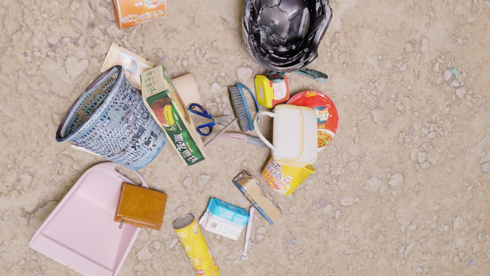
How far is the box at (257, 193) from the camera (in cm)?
107.2
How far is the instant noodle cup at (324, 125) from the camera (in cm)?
105.7
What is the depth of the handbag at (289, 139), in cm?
94.6
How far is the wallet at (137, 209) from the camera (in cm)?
94.6
